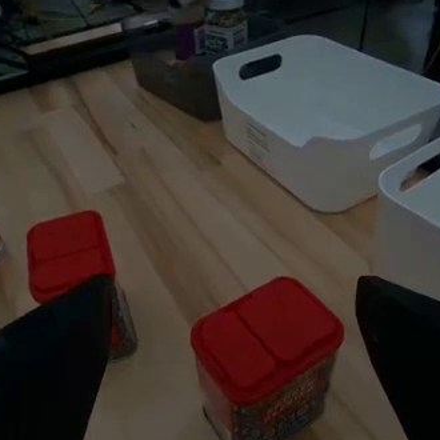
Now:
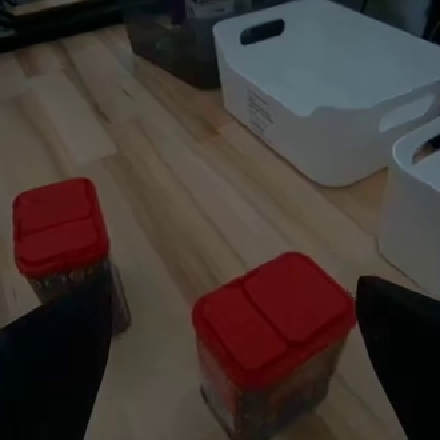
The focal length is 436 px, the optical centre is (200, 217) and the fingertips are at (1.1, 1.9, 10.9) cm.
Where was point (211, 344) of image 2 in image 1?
[207, 363]
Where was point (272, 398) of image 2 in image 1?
[267, 414]
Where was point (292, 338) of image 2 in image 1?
[282, 357]
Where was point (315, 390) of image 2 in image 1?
[310, 406]
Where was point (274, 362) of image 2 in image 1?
[266, 379]
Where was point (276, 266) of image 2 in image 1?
[268, 290]
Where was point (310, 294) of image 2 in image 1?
[299, 316]
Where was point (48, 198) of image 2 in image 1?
[59, 229]
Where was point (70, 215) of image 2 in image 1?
[79, 245]
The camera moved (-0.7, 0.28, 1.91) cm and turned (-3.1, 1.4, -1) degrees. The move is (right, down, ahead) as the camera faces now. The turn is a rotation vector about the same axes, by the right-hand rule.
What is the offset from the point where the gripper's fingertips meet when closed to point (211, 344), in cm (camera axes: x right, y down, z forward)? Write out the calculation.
In image 1: (207, 363)
Lens distortion: small
With the camera's turn undone = (207, 363) rotated by (3.1, -1.4, 1) degrees = (194, 337)
Parallax in x = 194 - 211 = -17 px
Pixels from centre = 194 - 200 = -6 px
Depth = (focal length × move right - pixels from centre × move ahead) / parallax = (436 × (-0.7) - (-6) × 1.91) / (-17) = (-305.2 - (-11.46)) / (-17) = -293.74 / (-17) = 17.3 cm
Right of the camera = (x - centre x) × depth / focal length = (211 - 200) × 17.3 / 436 = 0.4 cm
Down from the camera = (y - centre y) × depth / focal length = (344 - 217) × 17.3 / 436 = 5.0 cm
From the fingertips = (right, down, depth) - fingertips = (0.4, 5.0, 17.3) - (1.1, 1.9, 10.9) = (-0.7, 3.1, 6.4) cm
Between the fingers? no
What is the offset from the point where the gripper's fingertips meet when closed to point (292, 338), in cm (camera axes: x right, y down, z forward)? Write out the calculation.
In image 1: (282, 357)
Lens distortion: small
With the camera's turn undone = (282, 357) rotated by (3.1, -1.4, 1) degrees = (268, 332)
Parallax in x = 268 - 292 = -24 px
Pixels from centre = 268 - 200 = 68 px
Depth = (focal length × move right - pixels from centre × move ahead) / parallax = (436 × (-0.7) - 68 × 1.91) / (-24) = (-305.2 - 129.88) / (-24) = -435.08 / (-24) = 18.1 cm
Right of the camera = (x - centre x) × depth / focal length = (292 - 200) × 18.1 / 436 = 3.8 cm
Down from the camera = (y - centre y) × depth / focal length = (338 - 217) × 18.1 / 436 = 5.0 cm
From the fingertips = (right, down, depth) - fingertips = (3.8, 5.0, 18.1) - (1.1, 1.9, 10.9) = (2.7, 3.1, 7.2) cm
Between the fingers? no
